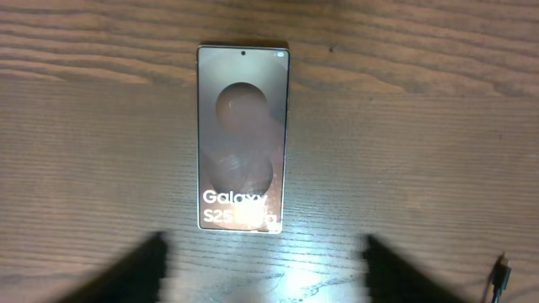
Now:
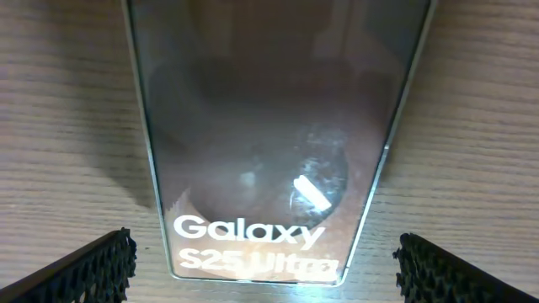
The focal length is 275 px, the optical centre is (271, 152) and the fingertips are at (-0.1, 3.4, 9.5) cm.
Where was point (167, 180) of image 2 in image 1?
[202, 170]
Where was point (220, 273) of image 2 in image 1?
[221, 225]
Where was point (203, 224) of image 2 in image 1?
[215, 194]
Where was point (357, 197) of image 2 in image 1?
[278, 179]
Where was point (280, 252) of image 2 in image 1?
[249, 210]
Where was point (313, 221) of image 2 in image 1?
[262, 192]
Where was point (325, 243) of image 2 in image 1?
[269, 204]
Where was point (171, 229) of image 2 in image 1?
[201, 198]
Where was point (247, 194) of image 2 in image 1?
[233, 179]
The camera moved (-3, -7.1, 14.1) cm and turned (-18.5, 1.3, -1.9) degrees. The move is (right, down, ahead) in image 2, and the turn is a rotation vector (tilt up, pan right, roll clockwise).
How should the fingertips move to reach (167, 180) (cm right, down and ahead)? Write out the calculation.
Same point in image 1: (202, 170)
Lens distortion: small
Without the rotation = (202, 170) rotated by (18.5, -1.3, 1.9) degrees = (194, 77)
Parallax in y = 77 - 180 = -103 px
Pixels from centre = 77 - 152 = -75 px
Depth = (focal length * move down - pixels from centre * move ahead) / parallax = (275 * (-7.1) - (-75) * 14.1) / (-103) = (-1952.5 - (-1057.5)) / (-103) = -895 / (-103) = 8.7 cm
Right of the camera = (x - centre x) * depth / focal length = (167 - 271) * 8.7 / 275 = -3.3 cm
Down from the camera = (y - centre y) * depth / focal length = (180 - 152) * 8.7 / 275 = 0.9 cm
Offset = (right, down, depth) - fingertips = (-3.3, 0.9, 8.7) - (-0.1, 3.4, 9.5) = (-3.2, -2.5, -0.8) cm
If I closed now, would that point be between the fingertips? no
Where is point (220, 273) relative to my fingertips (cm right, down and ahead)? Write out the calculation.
Same point in image 1: (221, 225)
Lens distortion: small
Without the rotation = (221, 225) rotated by (18.5, -1.3, 1.9) degrees = (215, 133)
Parallax in y = 133 - 273 = -140 px
Pixels from centre = 133 - 152 = -19 px
Depth = (focal length * move down - pixels from centre * move ahead) / parallax = (275 * (-7.1) - (-19) * 14.1) / (-140) = (-1952.5 - (-267.9)) / (-140) = -1684.6 / (-140) = 12.0 cm
Right of the camera = (x - centre x) * depth / focal length = (220 - 271) * 12.0 / 275 = -2.2 cm
Down from the camera = (y - centre y) * depth / focal length = (273 - 152) * 12.0 / 275 = 5.3 cm
Offset = (right, down, depth) - fingertips = (-2.2, 5.3, 12.0) - (-0.1, 3.4, 9.5) = (-2.1, 1.9, 2.5) cm
If I closed now, would that point be between the fingertips? no
